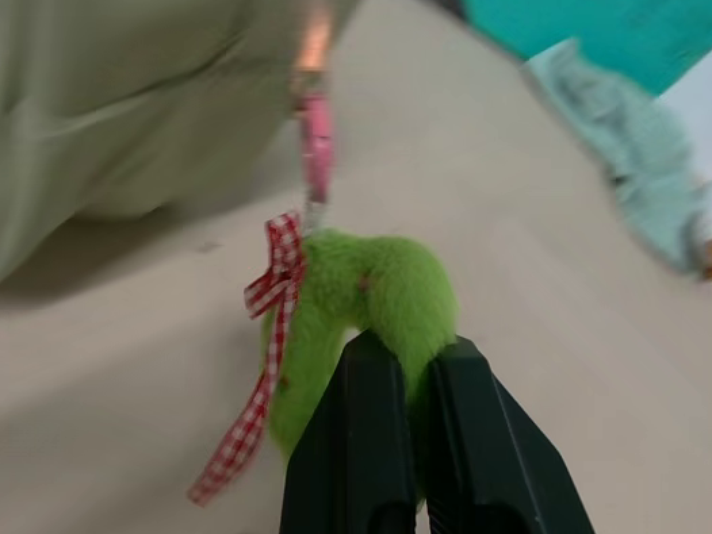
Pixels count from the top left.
Along the camera's viewing axis, the surface at (543, 504) is 0.06 m out.
The camera is separated from the surface at (613, 76) by 0.52 m.
For the surface at (492, 427) versus the surface at (80, 380), the deeper object is the surface at (80, 380).
